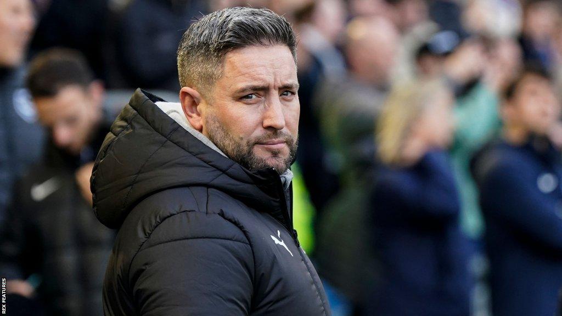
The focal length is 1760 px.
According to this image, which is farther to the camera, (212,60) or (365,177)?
(365,177)

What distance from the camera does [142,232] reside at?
420 cm

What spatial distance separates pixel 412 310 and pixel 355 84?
3.50 metres

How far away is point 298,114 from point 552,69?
14120mm

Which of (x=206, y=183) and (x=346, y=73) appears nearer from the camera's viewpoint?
(x=206, y=183)

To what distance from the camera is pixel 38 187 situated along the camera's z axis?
8711 mm

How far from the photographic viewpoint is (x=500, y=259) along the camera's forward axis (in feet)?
38.7

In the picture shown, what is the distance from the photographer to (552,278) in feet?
37.4

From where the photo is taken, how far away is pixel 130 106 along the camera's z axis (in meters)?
4.77

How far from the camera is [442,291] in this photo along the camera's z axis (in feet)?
37.2

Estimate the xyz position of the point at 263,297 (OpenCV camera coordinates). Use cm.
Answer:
(-4, 34, 425)

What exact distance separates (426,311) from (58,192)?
11.3ft

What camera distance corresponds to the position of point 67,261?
8406 mm

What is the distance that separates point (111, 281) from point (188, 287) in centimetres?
57

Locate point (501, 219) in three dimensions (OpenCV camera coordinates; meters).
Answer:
(1.47, 0.41, 11.69)

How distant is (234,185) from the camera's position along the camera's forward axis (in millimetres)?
4461

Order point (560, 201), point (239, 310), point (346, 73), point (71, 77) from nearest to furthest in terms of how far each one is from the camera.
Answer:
point (239, 310) → point (71, 77) → point (560, 201) → point (346, 73)

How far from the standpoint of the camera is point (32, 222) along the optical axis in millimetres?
8539

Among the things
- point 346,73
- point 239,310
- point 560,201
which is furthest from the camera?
point 346,73

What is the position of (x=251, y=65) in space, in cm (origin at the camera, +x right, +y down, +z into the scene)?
(-8, -24, 459)

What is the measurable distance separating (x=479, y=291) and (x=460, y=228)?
2512 mm

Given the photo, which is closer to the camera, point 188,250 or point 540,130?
point 188,250

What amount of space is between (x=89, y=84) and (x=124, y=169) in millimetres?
4979
